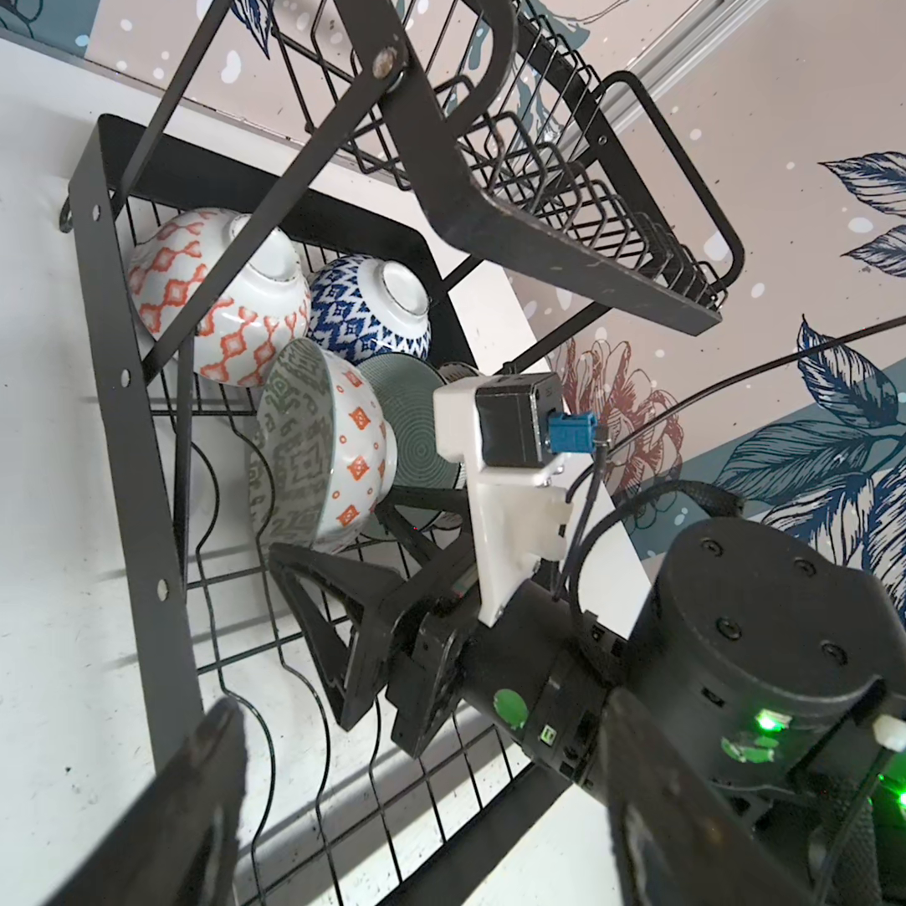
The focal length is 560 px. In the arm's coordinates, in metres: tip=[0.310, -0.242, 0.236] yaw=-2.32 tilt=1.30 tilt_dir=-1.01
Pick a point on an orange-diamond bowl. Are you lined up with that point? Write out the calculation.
Orange-diamond bowl: at (350, 442)
Where the gripper would land, going straight down: (35, 840)
Offset right in the picture ≈ 0.057 m
Offset up in the picture ≈ 0.149 m
Picture right, in the arm's axes = (cos(yaw), sin(yaw)) = (cos(-2.32), sin(-2.32)) = (-0.681, -0.732)
Picture up, in the arm's axes = (-sin(yaw), cos(yaw)) = (0.732, -0.681)
Move = offset right × picture right + offset up × picture up = 0.057 × (-0.681, -0.732) + 0.149 × (0.732, -0.681) = (0.070, -0.143) m
Goal = tip + move = (0.310, -0.242) + (0.070, -0.143) = (0.380, -0.385) m
Distance to move = √(0.070² + (-0.143)²) = 0.159 m
Lined up (within 0.02 m)? 0.159 ≥ 0.02, so no
